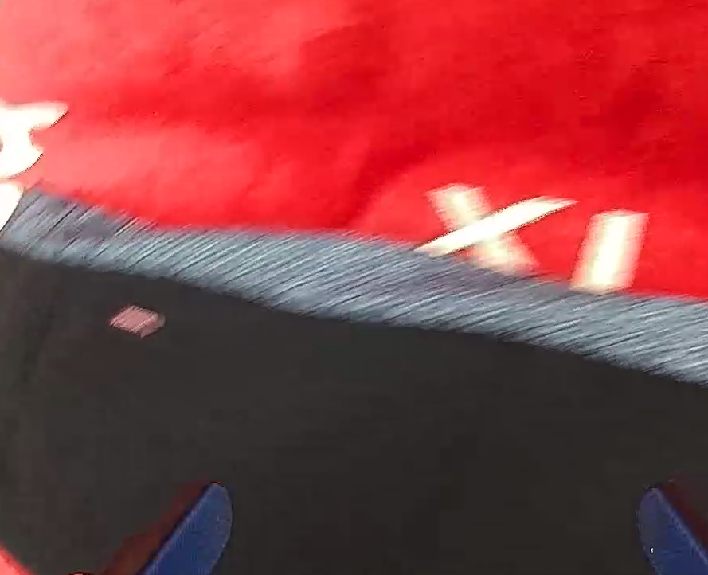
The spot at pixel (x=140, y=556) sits 0.08 metres from the camera.
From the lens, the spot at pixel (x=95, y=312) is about 0.19 metres away.
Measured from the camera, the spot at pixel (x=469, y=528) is 0.12 metres away.
